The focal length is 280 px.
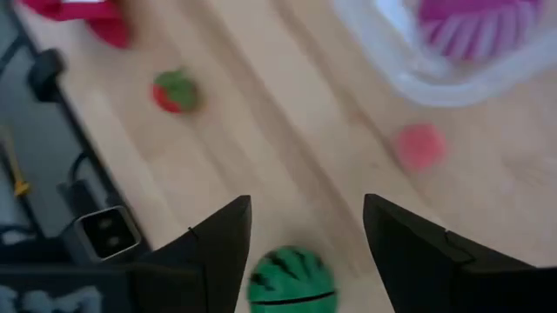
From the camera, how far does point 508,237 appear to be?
0.171 metres

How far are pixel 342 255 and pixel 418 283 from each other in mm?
146

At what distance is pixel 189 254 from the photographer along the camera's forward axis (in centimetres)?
6.1

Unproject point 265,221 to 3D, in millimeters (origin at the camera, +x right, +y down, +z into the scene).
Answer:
(-12, 51, 229)

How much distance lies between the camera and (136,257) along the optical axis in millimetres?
265

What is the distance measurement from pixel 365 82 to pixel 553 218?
13.8 centimetres

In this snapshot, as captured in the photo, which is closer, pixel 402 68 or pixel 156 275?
pixel 156 275

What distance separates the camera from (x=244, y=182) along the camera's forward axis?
23.2 centimetres

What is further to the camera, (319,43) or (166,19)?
(166,19)

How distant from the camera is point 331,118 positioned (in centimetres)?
20.3

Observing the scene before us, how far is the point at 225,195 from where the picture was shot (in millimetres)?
239

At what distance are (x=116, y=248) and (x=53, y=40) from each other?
0.764 feet

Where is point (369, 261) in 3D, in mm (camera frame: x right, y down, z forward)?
(65, 75, 202)

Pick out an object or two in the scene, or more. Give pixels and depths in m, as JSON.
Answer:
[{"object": "watermelon ball", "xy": [291, 280], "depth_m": 0.170}]

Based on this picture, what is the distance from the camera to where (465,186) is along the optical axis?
0.177 m

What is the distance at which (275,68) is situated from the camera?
0.214 m

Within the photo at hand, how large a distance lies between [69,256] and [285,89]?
231 millimetres

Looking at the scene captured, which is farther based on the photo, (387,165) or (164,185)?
(164,185)
